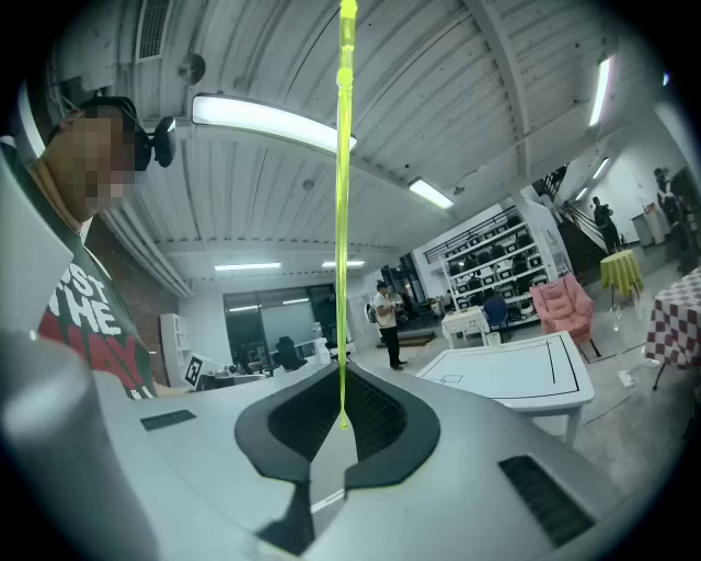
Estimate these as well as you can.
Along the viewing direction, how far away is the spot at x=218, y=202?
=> Approx. 1.64 m.
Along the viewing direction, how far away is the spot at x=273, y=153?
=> Approx. 1.35 m.
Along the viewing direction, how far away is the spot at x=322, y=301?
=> Approx. 5.43 m.
